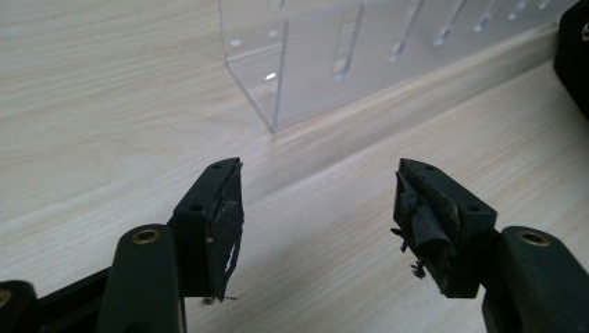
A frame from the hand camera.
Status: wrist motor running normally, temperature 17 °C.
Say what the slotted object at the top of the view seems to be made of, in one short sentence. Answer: It seems to be made of clear plastic, such as acrylic.
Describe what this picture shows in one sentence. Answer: Two black gripper fingers with worn, ragged pads reach over a pale wood-grain surface, with a clear slotted panel structure standing behind them and a dark object at the right edge.
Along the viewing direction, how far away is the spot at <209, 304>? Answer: 124 millimeters, roughly.
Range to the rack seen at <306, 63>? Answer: The camera is 142 millimeters from the rack seen at <306, 63>.
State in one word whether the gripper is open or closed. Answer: Open
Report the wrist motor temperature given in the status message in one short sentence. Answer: The wrist motor temperature is 17 °C.
